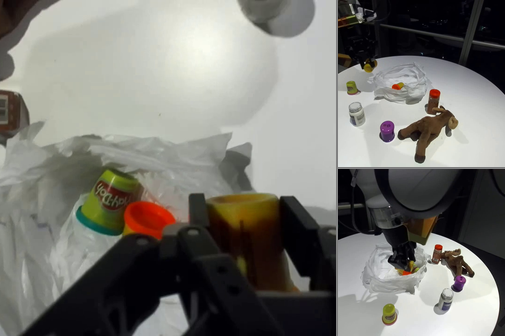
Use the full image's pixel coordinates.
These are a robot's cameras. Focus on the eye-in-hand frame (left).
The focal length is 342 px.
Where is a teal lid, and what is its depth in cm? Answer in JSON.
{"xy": [96, 225], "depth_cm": 32.3}
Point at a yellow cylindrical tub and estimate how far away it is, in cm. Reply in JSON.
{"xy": [250, 243], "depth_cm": 14.7}
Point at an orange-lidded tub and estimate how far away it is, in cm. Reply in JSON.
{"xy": [150, 218], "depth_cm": 32.9}
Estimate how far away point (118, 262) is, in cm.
10.8
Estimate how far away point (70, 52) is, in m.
0.36
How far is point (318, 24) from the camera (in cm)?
28.9
